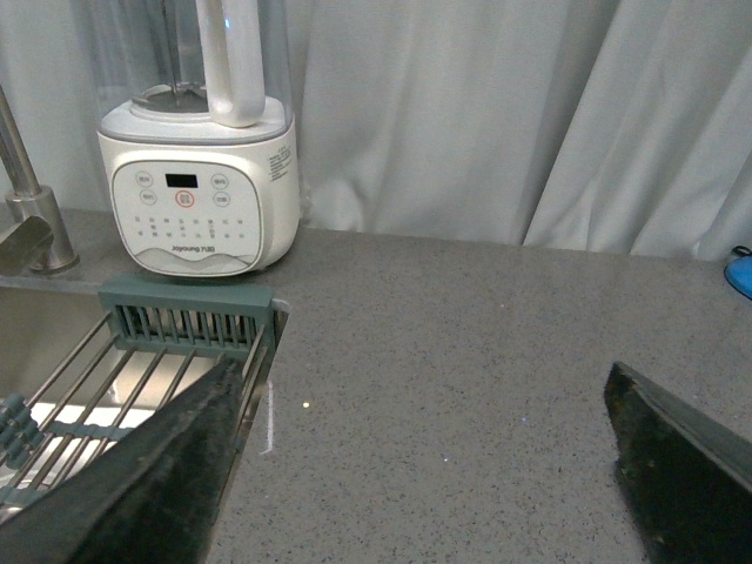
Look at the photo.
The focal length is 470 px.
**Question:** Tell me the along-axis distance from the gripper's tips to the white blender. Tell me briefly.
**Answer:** Looks like 39.4 cm.

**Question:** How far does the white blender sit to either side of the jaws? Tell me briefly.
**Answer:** Just about 18.7 cm left.

